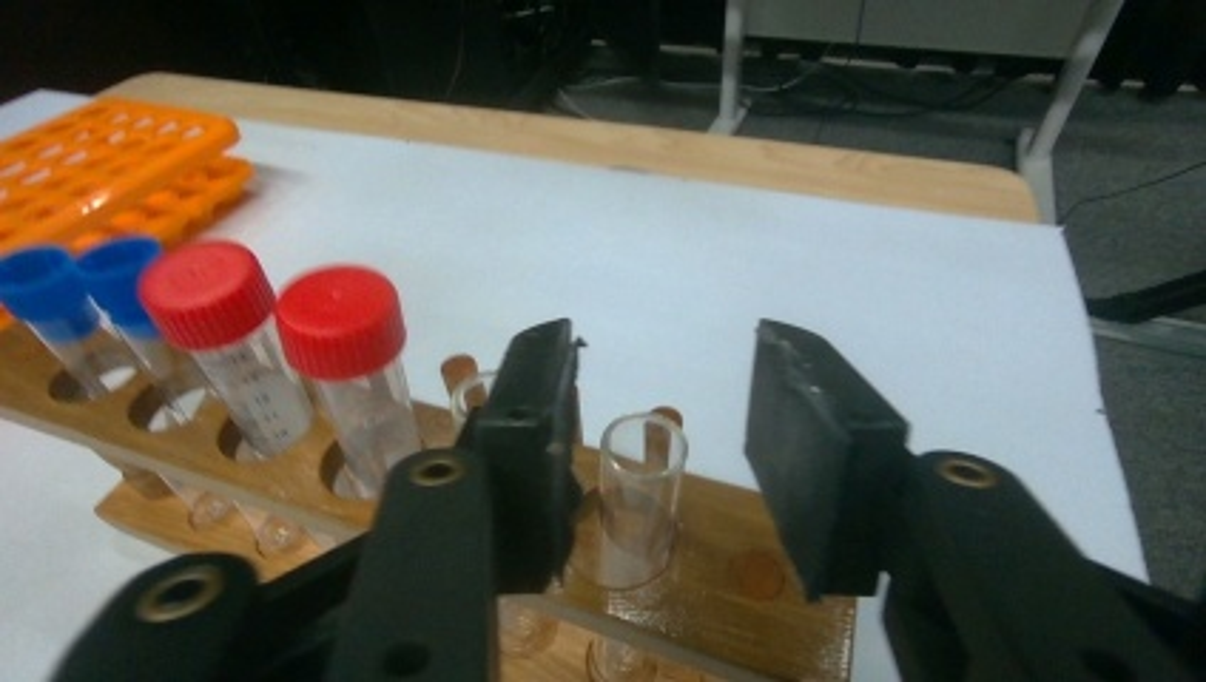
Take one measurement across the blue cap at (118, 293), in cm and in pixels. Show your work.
True size: about 1.9 cm
Endpoints: (117, 324), (120, 239)
Size in pixels = sqrt((120 - 117)^2 + (324 - 239)^2) = 85 px
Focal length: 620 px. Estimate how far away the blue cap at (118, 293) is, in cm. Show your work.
Distance from the camera = focal length * true size / size in pixels = 620 * 1.9 / 85 = 13.9 cm
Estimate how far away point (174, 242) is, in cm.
35.9
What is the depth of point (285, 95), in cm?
55.9
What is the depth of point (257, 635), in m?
0.06
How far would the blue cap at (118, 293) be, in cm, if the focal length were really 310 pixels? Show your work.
Distance from the camera = focal length * true size / size in pixels = 310 * 1.9 / 85 = 6.9 cm
